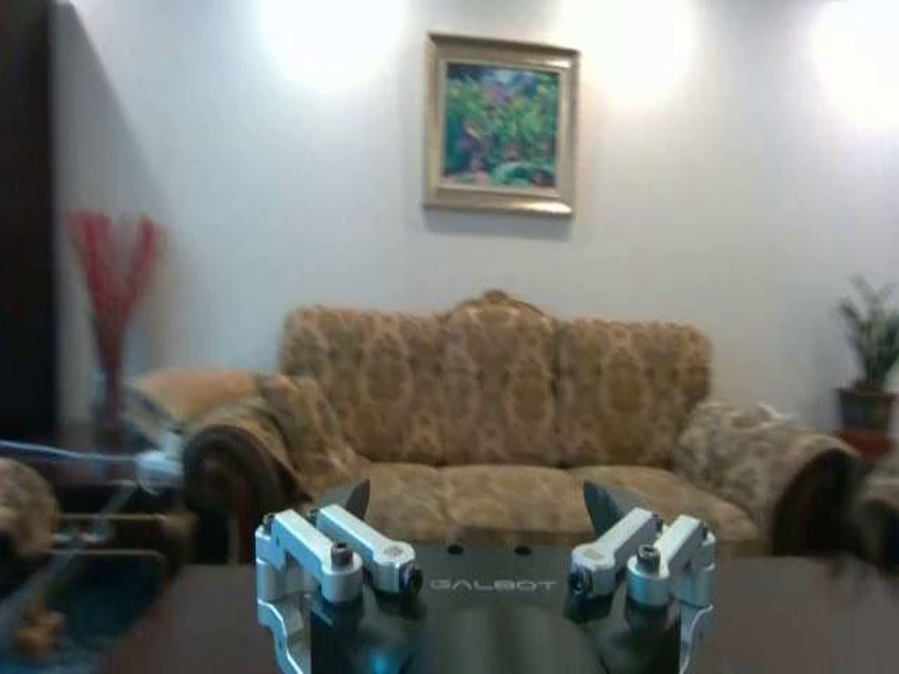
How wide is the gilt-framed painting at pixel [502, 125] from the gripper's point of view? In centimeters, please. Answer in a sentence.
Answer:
From the image, the width of the gilt-framed painting at pixel [502, 125] is estimated at 78 centimeters.
